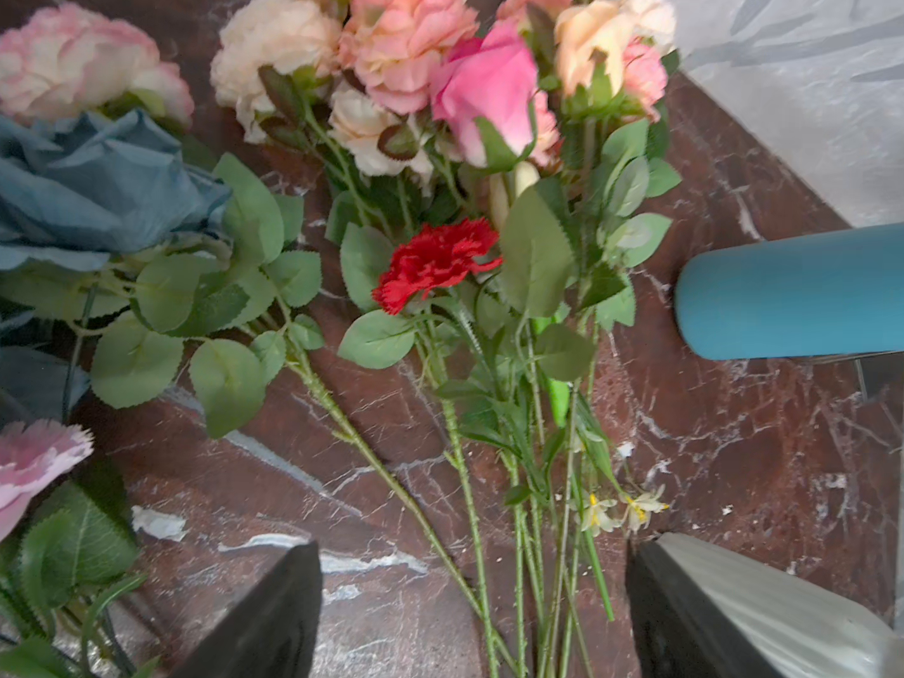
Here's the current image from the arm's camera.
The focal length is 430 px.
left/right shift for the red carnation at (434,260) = left: 2 cm
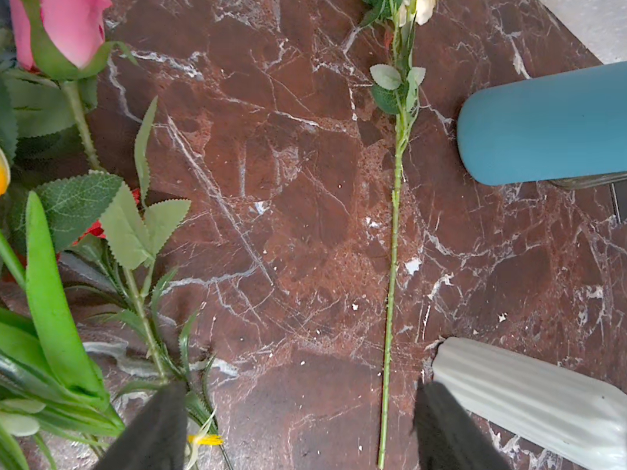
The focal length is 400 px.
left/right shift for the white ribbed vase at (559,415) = right: 19 cm
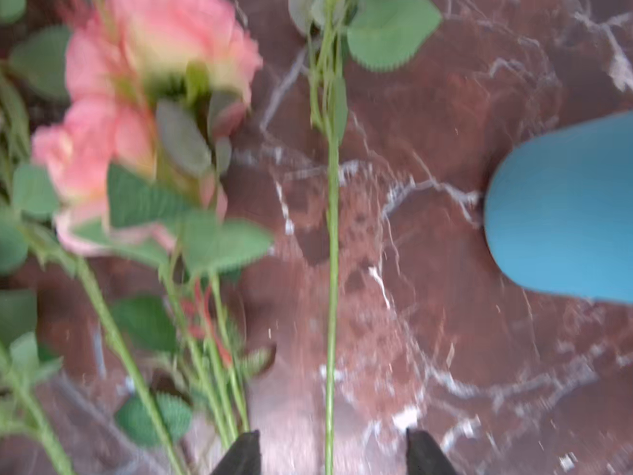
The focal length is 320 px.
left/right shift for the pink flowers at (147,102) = left: 8 cm
